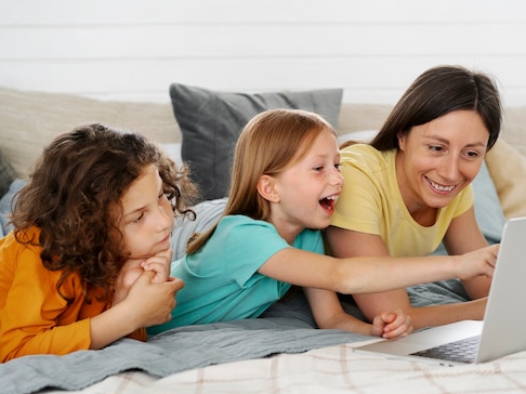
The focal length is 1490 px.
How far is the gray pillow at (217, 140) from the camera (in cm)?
292.1
